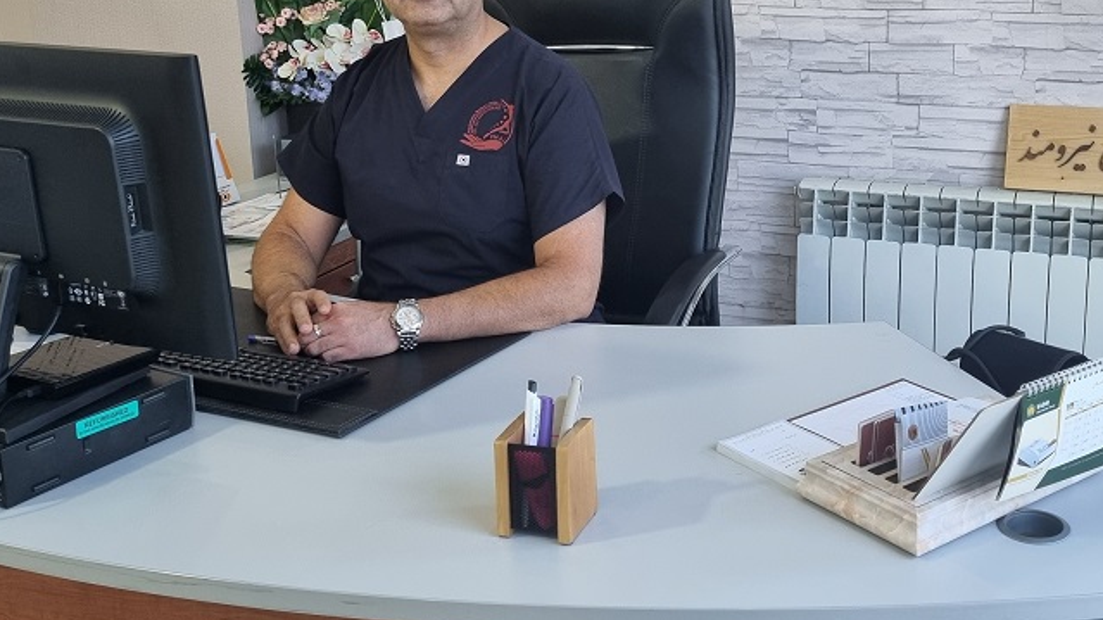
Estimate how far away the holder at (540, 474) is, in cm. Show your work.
Endpoints: (519, 415), (519, 535)
True size ~ 10.8 cm
Size in the image = 535 - 415 = 120 px
Focal length ~ 1070 px
Depth = focal length * true size / size in the image = 1070 * 10.8 / 120 = 96.3 cm
